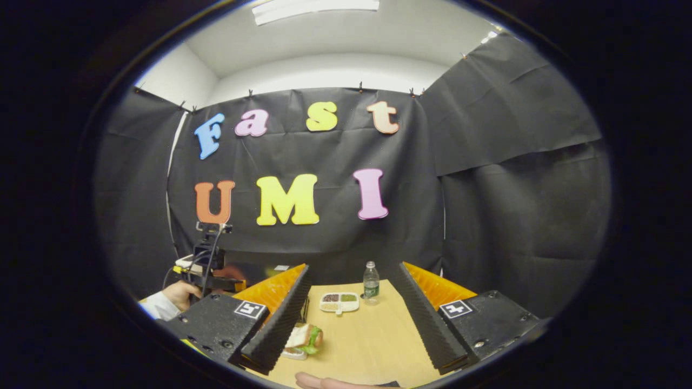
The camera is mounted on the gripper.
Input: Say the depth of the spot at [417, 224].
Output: From the viewpoint of this photo, the spot at [417, 224] is 0.939 meters away.
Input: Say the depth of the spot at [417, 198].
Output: From the viewpoint of this photo, the spot at [417, 198] is 0.958 meters away.
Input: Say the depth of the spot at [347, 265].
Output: From the viewpoint of this photo, the spot at [347, 265] is 0.904 meters away.
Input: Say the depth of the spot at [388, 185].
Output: From the viewpoint of this photo, the spot at [388, 185] is 0.959 meters away.
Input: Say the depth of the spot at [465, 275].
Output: From the viewpoint of this photo, the spot at [465, 275] is 0.684 meters away.
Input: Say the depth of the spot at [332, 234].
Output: From the viewpoint of this photo, the spot at [332, 234] is 0.915 meters away.
